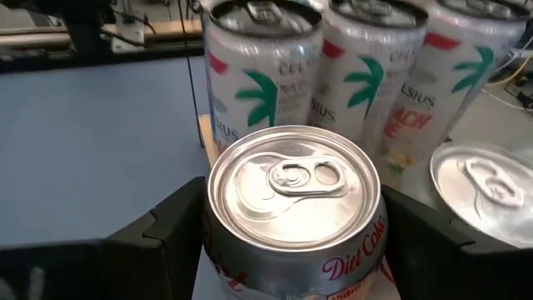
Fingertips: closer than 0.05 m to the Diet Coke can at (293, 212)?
Yes.

